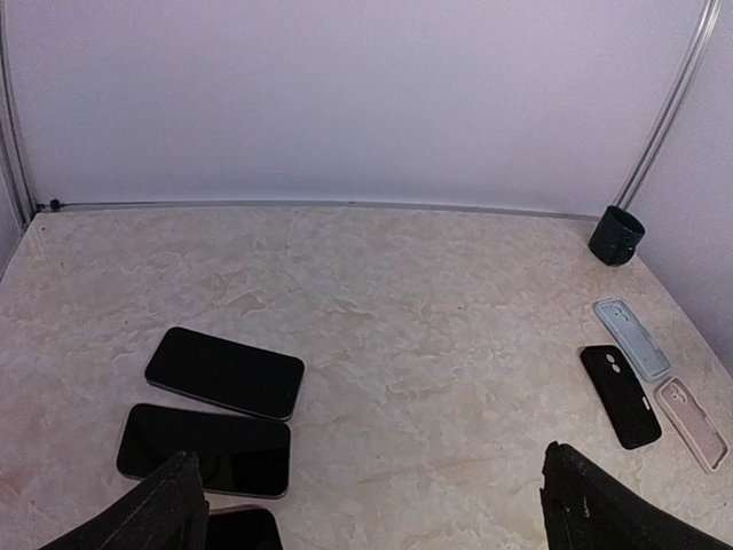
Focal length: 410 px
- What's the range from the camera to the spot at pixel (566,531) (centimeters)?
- The depth is 7.9 cm.
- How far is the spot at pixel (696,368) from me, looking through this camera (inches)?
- Close to 20.0 in.
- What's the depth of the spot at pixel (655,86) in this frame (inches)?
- It's roughly 24.5 in from the lens.
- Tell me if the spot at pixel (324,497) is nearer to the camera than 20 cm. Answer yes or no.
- no
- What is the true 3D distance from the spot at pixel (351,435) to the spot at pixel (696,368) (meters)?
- About 0.588 m, straight-line.
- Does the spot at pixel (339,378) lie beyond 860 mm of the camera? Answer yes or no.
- no
